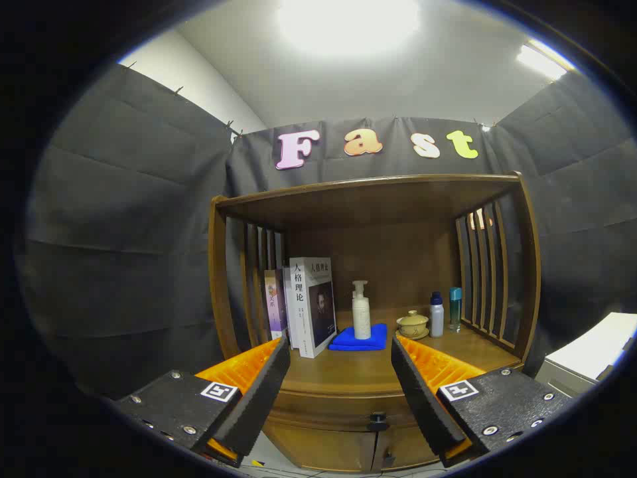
The photo places the folded blue cloth near <375, 340> at a depth of 458 mm.
The photo places the drawer near <333, 405> at a depth of 250 mm.
The photo places the pump bottle near <360, 312> at a depth of 503 mm.
